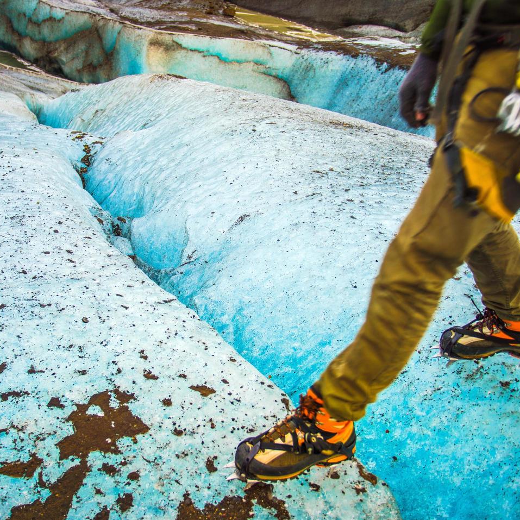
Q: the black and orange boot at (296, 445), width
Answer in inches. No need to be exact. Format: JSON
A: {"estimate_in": 5}
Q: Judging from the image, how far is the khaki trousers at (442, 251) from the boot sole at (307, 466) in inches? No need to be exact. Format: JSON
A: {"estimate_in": 24}
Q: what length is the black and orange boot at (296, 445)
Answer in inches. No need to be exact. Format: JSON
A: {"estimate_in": 12}
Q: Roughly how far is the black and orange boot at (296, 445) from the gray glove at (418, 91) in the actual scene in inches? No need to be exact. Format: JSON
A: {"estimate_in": 35}
